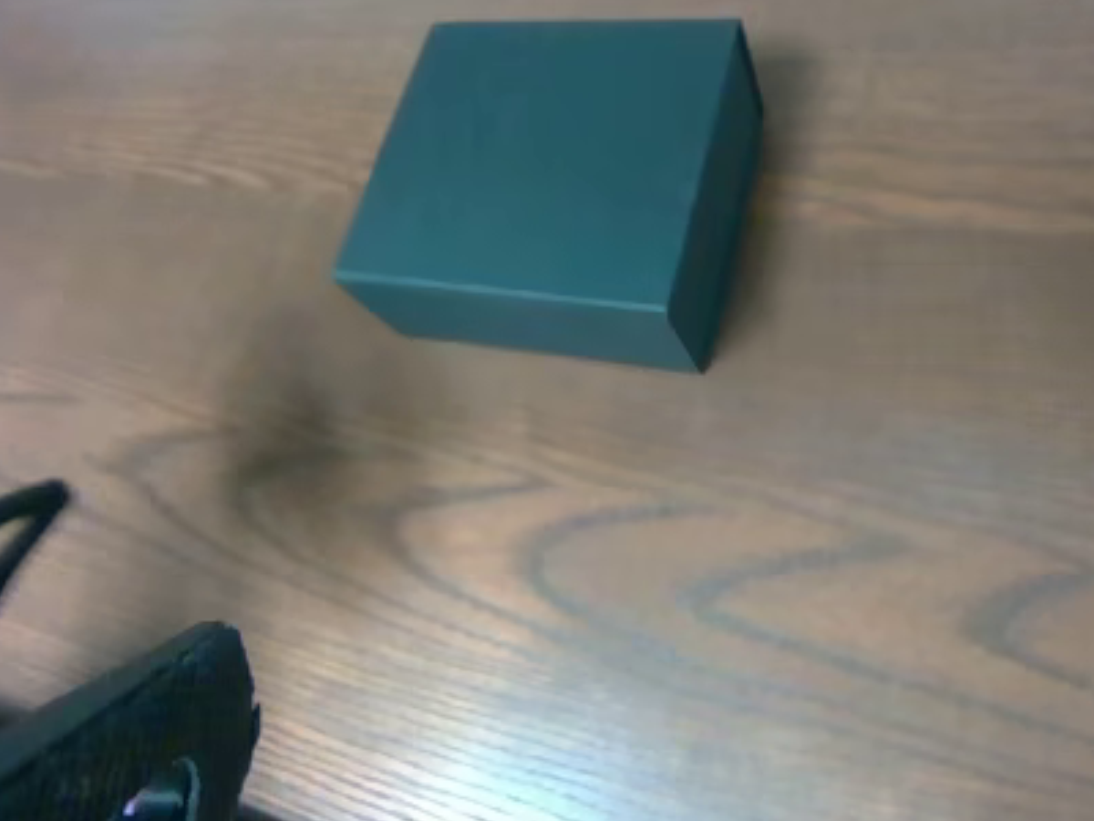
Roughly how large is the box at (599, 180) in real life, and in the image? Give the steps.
Real size ≈ 21.4 cm
Endpoints: (380, 152), (744, 200)
Apparent size = √((744 - 380)² + (200 - 152)²) = 367 px
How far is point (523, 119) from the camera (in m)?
0.501
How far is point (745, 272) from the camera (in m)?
0.523
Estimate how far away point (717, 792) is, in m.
0.413
